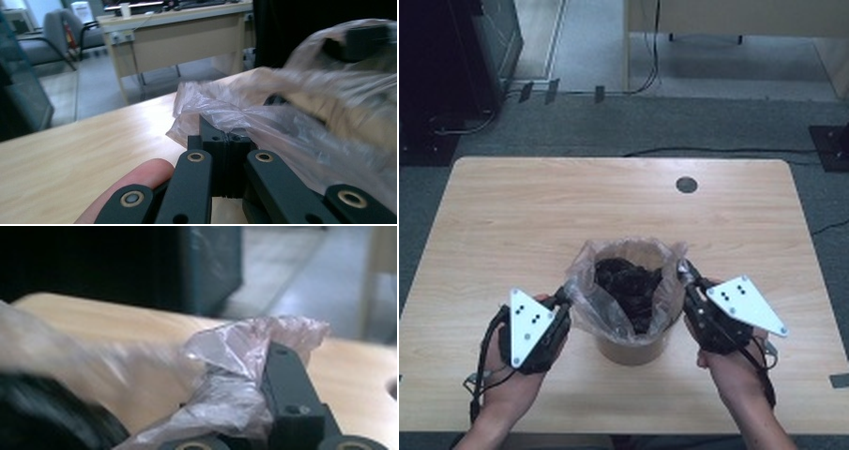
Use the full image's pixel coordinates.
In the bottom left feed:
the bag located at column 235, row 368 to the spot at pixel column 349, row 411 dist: 35 centimeters
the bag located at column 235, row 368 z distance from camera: 10 centimeters
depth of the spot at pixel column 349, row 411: 42 centimeters
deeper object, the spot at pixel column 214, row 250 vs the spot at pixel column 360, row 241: The spot at pixel column 360, row 241
